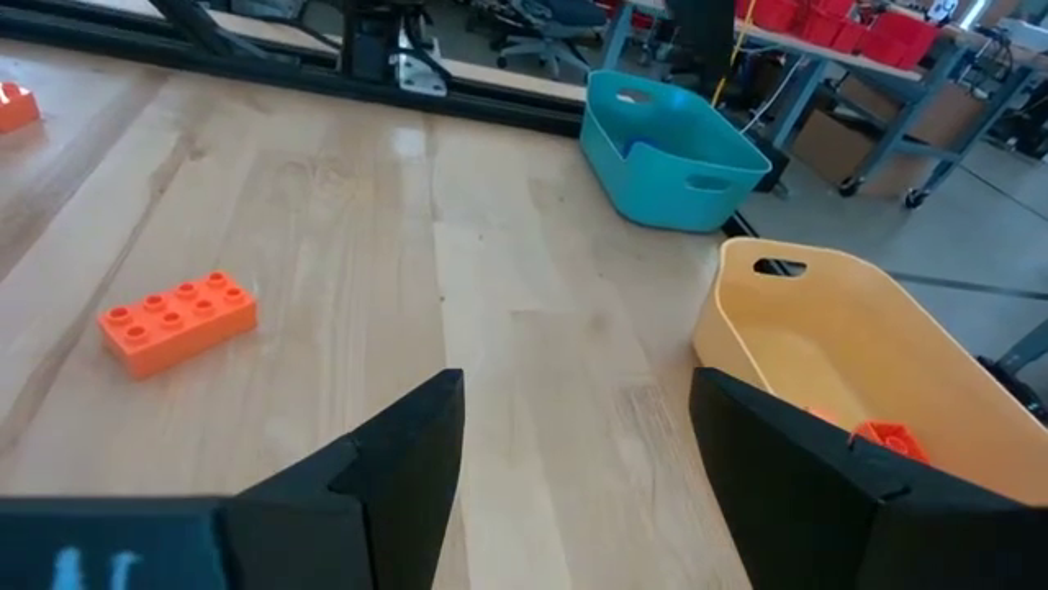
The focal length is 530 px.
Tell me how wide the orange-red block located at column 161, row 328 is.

35 millimeters

